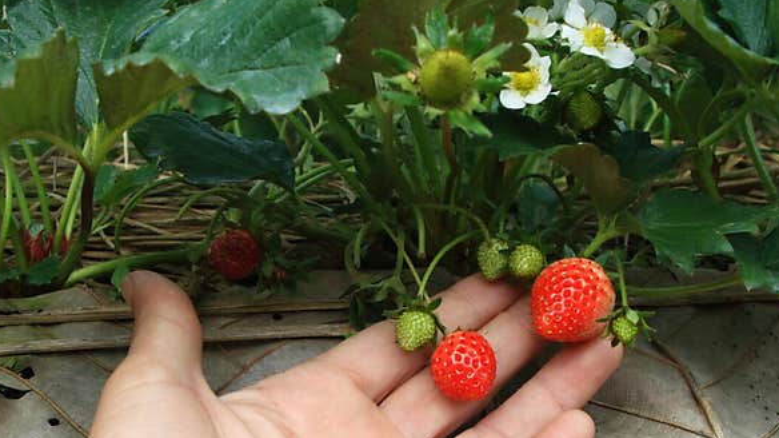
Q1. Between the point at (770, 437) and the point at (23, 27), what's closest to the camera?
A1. the point at (23, 27)

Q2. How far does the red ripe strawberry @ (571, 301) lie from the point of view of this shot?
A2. about 40.3 cm

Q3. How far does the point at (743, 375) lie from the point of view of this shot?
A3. about 45.4 cm

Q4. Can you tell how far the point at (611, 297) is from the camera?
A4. about 40.6 cm

